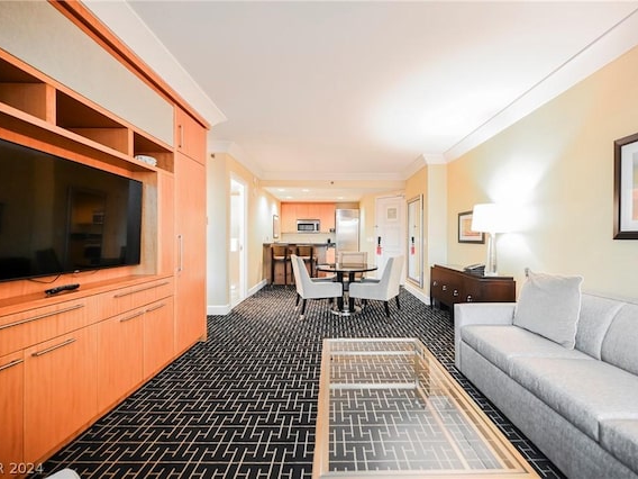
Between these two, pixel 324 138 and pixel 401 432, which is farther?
pixel 324 138

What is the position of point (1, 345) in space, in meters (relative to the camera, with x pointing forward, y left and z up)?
(1.34, 1.29, -0.43)

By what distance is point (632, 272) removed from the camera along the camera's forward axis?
1.88 metres

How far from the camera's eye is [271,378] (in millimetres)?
2500

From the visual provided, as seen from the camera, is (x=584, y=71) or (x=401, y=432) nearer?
(x=401, y=432)

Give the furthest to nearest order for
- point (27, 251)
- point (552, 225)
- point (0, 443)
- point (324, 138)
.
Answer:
point (324, 138) → point (552, 225) → point (27, 251) → point (0, 443)

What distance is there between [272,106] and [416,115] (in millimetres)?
1537

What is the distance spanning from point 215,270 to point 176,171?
1.99 metres

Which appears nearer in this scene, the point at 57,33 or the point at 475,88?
the point at 57,33

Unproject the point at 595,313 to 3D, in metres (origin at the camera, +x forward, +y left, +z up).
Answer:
(1.85, -1.72, -0.46)

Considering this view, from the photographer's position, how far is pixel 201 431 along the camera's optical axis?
6.08 ft

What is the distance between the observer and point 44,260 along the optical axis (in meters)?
1.70

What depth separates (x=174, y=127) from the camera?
2781mm

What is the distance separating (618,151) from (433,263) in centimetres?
317

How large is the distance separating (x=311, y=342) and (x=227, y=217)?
2.24 meters

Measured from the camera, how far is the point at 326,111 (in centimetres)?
329

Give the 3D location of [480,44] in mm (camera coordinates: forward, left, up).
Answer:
(2077, -1105, 1333)

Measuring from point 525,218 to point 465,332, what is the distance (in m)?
1.44

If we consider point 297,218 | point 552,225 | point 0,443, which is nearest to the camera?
point 0,443

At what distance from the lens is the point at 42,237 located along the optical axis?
168 cm

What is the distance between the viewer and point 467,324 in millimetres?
2399

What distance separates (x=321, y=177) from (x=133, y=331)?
15.8 ft

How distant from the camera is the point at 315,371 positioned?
8.56 feet
